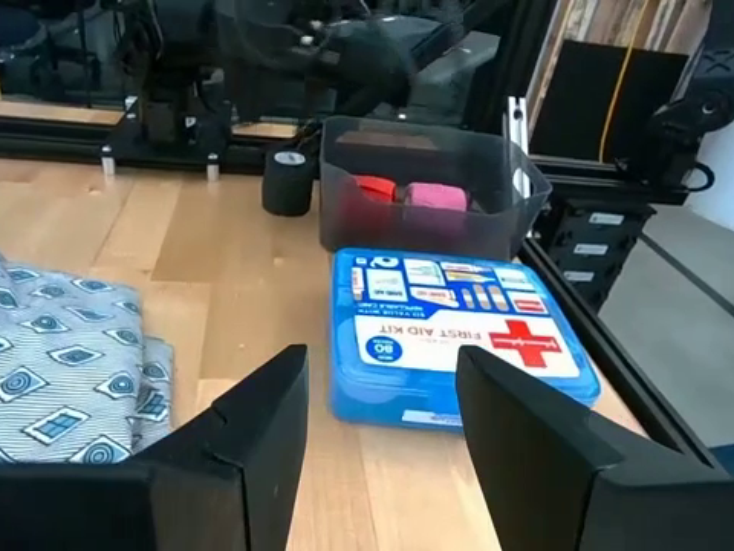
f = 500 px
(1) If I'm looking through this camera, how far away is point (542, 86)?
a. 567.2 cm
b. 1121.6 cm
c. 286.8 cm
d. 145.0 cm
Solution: c.
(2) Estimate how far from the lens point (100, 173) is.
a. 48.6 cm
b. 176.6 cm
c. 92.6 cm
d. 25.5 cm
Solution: a.
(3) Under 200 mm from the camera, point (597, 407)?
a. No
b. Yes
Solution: a.
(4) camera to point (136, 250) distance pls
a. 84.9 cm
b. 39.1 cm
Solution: b.
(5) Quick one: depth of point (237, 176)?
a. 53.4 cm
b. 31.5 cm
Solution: a.
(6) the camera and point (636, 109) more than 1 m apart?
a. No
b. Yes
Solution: b.
